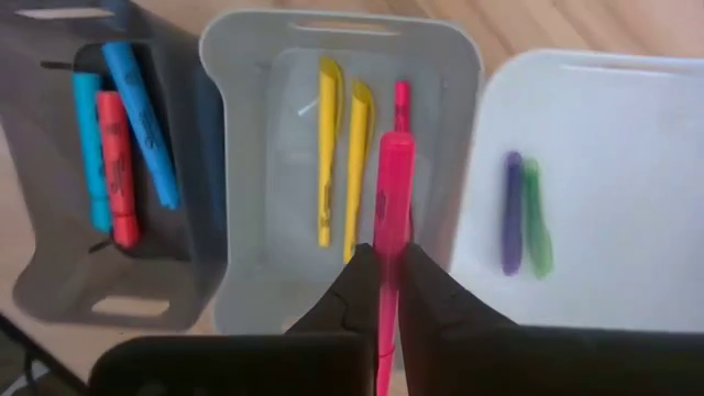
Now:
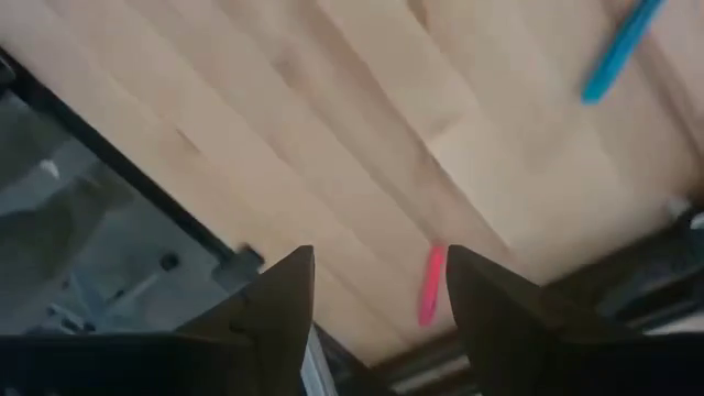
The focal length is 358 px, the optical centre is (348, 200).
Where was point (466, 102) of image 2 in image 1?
out of view
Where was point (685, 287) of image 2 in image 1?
out of view
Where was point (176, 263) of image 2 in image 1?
out of view
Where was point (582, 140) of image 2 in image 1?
out of view
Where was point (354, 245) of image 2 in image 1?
out of view
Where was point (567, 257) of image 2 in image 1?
out of view
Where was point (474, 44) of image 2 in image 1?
out of view
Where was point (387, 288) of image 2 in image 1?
out of view
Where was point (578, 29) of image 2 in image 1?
out of view
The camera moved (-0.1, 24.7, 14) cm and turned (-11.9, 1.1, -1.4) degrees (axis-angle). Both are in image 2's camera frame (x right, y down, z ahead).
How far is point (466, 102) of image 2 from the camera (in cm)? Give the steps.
In image 1: out of view, so can't triangulate
Depth ~ 24.2 cm
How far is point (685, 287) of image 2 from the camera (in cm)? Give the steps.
In image 1: out of view, so can't triangulate
Depth ~ 26.3 cm
